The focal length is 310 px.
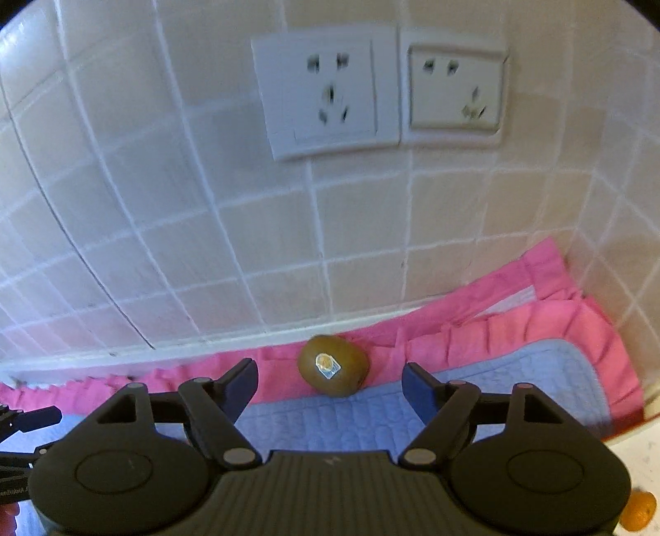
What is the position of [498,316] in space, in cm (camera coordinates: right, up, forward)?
(17.9, -2.6, 29.6)

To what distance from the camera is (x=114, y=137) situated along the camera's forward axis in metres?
0.153

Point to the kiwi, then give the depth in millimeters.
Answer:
(333, 365), 268 millimeters

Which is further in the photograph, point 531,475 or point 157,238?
point 157,238

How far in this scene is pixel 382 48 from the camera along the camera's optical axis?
138 millimetres

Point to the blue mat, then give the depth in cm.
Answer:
(548,371), 25.5 cm

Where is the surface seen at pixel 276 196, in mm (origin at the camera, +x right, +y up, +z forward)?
(-40, 69, 213)

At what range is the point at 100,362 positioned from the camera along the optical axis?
12.64 inches

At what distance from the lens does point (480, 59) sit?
0.142 meters

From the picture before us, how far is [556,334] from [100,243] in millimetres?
453

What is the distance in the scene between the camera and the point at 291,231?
0.780 feet

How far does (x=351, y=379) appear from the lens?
0.270 m

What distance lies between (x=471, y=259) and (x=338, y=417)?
20.3 centimetres

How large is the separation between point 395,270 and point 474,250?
0.274 ft

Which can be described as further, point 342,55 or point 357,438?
point 357,438

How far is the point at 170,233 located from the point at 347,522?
0.786 feet

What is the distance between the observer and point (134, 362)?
0.321 metres

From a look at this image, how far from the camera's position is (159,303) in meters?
0.275

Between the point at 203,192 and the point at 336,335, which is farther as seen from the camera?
the point at 336,335
